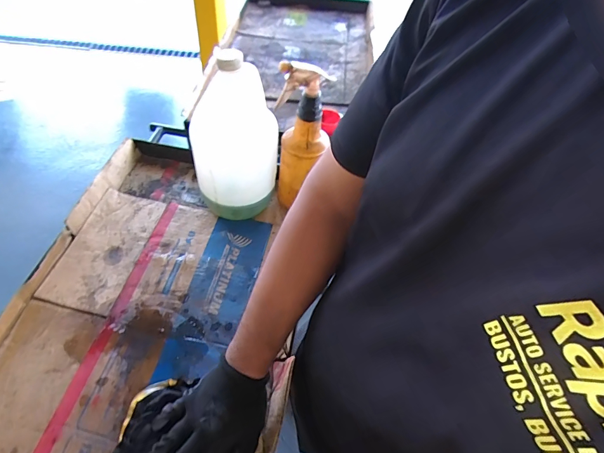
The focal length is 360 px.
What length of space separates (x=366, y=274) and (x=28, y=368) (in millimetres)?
541

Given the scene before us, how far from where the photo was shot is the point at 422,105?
248 millimetres

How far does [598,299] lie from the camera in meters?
0.160

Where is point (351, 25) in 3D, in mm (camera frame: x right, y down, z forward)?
(185, -774, 1396)

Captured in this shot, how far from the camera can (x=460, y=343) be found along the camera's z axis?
0.215 m

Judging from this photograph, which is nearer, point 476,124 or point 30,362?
point 476,124

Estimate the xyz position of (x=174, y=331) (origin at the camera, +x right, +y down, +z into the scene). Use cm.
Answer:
(-20.9, 17.1, 56.4)

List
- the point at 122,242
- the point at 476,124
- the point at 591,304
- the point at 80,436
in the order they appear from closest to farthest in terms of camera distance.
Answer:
the point at 591,304 → the point at 476,124 → the point at 80,436 → the point at 122,242

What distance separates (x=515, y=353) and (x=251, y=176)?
0.539m

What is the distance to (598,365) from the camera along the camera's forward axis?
0.524ft

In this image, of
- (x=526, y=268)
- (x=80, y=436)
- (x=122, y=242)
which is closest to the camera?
(x=526, y=268)

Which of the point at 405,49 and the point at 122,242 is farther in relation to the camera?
the point at 122,242

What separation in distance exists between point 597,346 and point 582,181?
0.229 ft

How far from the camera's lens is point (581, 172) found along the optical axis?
17.0 cm

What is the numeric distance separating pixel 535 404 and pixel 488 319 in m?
0.041

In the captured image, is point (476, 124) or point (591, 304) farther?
point (476, 124)

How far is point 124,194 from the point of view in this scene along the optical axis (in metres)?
0.731

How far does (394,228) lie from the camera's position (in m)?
0.268

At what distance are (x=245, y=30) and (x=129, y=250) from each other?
99.7 cm

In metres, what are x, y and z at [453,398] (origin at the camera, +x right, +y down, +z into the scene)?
(0.088, 0.101, 0.220)

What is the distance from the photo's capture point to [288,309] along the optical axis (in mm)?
423

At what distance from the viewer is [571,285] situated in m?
0.168

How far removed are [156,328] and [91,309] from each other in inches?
4.78
